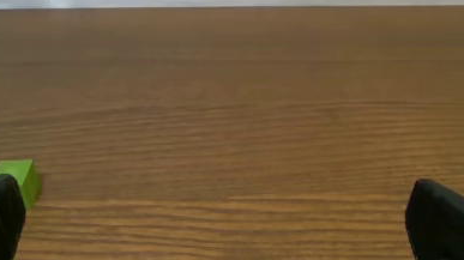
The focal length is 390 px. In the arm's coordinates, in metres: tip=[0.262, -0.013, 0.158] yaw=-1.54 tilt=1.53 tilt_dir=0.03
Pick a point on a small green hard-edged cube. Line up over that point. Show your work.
Small green hard-edged cube: at (26, 174)
Where the gripper would land: below the image
Error right in the image ~ -0.144 m
Error up in the image ~ 0.146 m
Image right, in the arm's axes = (cos(yaw), sin(yaw)) = (cos(-1.54), sin(-1.54)) = (0.031, -1.000)
Image up, in the arm's axes = (-sin(yaw), cos(yaw)) = (1.000, 0.031)
Move = error right * image right + error up * image up = -0.144 * (0.031, -1.000) + 0.146 * (1.000, 0.031) = (0.142, 0.149) m
Goal = tip + move = (0.262, -0.013) + (0.142, 0.149) = (0.404, 0.136) m
Distance to move = sqrt(0.142**2 + 0.149**2) = 0.206 m
Lined up before moving (within 0.02 m)? 0.206 >= 0.02, so no
